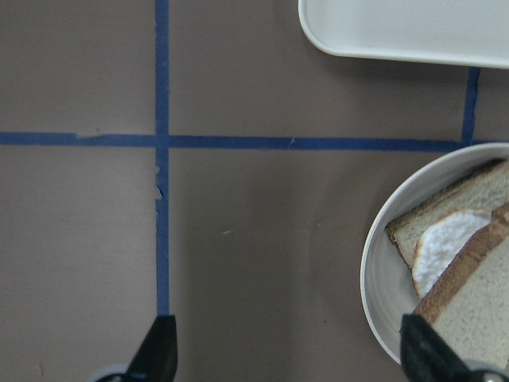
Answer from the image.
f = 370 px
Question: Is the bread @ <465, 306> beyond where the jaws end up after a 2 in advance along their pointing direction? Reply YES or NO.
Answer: YES

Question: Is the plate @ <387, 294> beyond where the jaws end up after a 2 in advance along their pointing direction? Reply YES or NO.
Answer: YES

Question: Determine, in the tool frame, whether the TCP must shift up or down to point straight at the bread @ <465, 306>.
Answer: Down

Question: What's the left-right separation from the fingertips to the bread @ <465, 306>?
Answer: Right 5.3 in

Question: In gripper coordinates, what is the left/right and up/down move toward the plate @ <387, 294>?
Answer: Right 3.7 in, then down 1.6 in

